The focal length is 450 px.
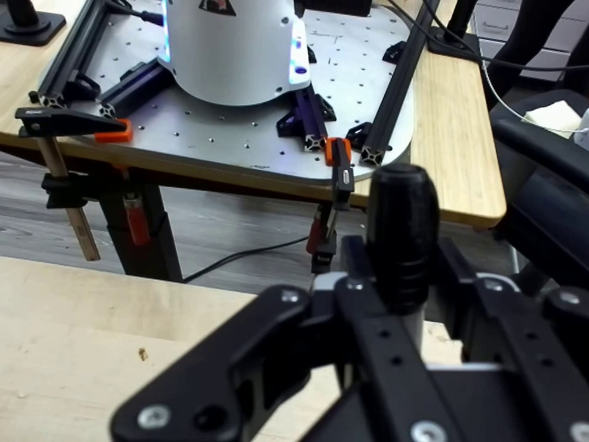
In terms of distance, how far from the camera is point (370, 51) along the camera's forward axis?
0.65 m

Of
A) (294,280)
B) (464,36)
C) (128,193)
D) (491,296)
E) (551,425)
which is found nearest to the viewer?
(551,425)

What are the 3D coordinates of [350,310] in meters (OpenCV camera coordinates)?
(0.014, 0.023, 0.114)

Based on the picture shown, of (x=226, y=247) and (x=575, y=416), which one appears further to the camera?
(x=226, y=247)

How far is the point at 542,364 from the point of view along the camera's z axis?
8.7 cm

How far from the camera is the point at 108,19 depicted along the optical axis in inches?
24.94

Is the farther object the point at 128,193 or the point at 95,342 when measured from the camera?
the point at 128,193

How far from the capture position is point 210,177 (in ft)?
1.65

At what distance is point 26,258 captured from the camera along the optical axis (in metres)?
1.39

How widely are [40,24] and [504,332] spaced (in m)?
0.71

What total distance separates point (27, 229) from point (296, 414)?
144.7cm

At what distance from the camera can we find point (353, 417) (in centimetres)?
8.3

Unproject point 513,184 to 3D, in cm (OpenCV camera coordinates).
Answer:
(41.5, -6.9, 83.4)

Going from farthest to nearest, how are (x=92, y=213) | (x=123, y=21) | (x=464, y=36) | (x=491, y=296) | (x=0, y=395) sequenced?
(x=92, y=213), (x=464, y=36), (x=123, y=21), (x=0, y=395), (x=491, y=296)

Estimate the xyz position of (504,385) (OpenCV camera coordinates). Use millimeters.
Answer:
(43, 34, 90)

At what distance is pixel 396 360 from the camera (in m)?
0.09

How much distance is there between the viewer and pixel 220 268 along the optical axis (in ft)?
4.66

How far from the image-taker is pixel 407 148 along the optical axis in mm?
538

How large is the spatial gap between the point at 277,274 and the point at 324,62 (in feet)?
2.94

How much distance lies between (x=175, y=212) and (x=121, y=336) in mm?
1280

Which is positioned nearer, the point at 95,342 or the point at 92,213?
the point at 95,342

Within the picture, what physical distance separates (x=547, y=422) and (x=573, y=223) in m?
0.94

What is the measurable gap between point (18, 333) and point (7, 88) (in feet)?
1.21
